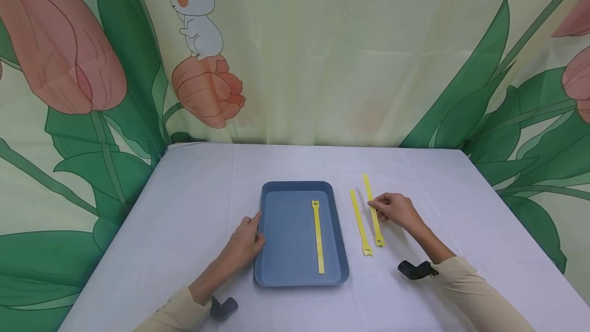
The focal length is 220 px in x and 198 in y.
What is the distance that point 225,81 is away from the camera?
2.035 ft

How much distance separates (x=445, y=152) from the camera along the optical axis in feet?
2.471

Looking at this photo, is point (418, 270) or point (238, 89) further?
point (238, 89)

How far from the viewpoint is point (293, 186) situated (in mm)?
582

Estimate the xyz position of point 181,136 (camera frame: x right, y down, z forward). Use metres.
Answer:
(-0.392, -0.117, 0.760)

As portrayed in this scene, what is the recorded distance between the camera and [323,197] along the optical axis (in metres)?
0.590

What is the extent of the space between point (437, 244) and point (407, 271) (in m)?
0.084

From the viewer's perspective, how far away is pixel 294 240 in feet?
1.636

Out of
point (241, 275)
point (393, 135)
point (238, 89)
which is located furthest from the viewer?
point (393, 135)

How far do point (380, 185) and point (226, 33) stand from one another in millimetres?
592

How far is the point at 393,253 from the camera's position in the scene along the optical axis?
0.492 meters

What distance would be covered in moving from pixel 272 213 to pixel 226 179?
0.182m

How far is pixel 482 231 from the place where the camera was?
1.777 ft

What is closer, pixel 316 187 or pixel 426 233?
pixel 426 233

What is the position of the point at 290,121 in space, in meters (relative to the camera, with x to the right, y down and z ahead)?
(-0.006, -0.160, 0.690)

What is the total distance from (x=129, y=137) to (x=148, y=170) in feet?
0.393

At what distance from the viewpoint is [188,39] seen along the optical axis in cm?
50.2

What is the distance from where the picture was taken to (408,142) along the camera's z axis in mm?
773

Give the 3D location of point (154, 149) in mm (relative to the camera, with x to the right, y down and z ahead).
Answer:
(-426, -58, 666)

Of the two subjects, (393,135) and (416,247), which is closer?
(416,247)

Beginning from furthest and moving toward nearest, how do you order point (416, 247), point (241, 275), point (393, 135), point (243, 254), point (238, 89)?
1. point (393, 135)
2. point (238, 89)
3. point (416, 247)
4. point (241, 275)
5. point (243, 254)

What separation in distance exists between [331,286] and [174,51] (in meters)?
0.820

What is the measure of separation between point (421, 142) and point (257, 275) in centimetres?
70.4
